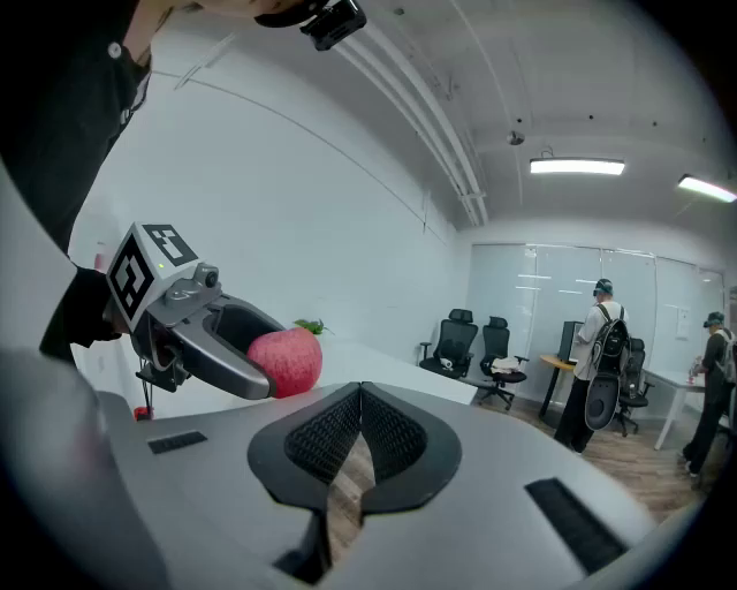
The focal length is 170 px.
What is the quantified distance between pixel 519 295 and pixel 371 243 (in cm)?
244.6

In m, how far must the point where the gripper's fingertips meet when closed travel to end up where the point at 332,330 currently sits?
1.130

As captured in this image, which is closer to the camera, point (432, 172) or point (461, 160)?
point (461, 160)

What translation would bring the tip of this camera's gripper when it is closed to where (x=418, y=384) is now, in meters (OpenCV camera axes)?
(0.245, 0.363, 0.641)

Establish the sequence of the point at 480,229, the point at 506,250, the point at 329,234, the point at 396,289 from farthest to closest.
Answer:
the point at 480,229
the point at 506,250
the point at 396,289
the point at 329,234

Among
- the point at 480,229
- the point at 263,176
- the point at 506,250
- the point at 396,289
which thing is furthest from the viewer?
the point at 480,229

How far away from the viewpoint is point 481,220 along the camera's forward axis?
2.560 metres

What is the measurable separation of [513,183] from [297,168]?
3.414 meters

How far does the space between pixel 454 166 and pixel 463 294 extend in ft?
6.412

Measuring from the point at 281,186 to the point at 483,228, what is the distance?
307.2cm

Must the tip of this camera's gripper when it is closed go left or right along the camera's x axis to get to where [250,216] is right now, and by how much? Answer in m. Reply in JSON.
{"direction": "left", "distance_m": 0.596}

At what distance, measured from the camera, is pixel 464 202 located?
2.100 m

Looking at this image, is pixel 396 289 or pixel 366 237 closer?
pixel 366 237

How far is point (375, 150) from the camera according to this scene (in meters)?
1.312

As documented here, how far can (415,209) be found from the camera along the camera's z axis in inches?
71.18

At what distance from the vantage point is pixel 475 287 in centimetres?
263.5

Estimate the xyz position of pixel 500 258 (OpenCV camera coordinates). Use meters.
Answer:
(2.144, -0.598, 2.385)

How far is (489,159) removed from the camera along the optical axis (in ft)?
6.293

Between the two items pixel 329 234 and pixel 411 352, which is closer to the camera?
pixel 329 234

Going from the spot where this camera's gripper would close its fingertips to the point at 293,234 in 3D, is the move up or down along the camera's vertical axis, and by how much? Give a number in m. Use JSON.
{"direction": "up", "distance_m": 0.407}

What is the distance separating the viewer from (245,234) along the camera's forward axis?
0.749 m

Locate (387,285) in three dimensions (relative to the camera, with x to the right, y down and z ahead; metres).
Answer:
(0.180, -0.095, 1.573)

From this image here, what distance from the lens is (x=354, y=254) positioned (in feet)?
4.172

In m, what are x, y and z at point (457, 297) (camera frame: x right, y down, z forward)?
(1.540, 0.039, 2.782)

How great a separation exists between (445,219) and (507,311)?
1727 mm

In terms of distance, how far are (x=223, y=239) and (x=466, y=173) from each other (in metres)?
2.317

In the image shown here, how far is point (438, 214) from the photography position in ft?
7.328
